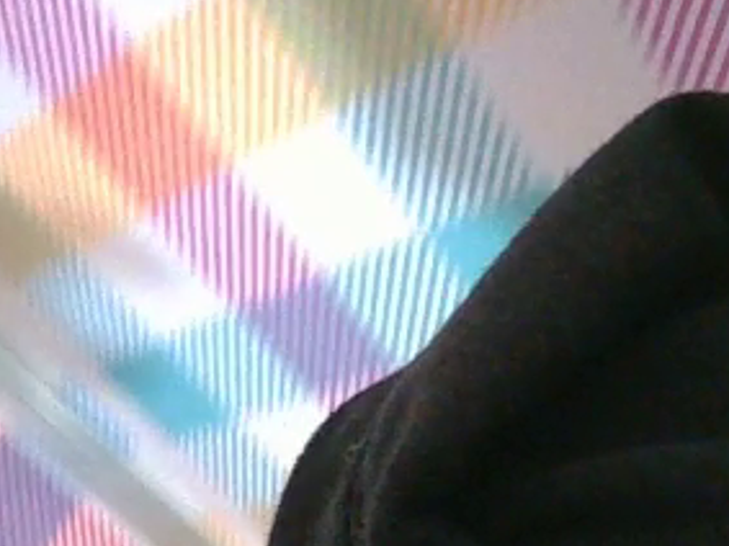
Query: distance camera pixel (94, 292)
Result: 0.769 metres
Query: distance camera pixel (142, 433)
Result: 0.871 metres
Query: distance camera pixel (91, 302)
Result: 0.780 metres
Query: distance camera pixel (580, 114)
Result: 0.514 metres
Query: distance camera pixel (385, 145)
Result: 0.577 metres
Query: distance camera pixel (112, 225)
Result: 0.714 metres
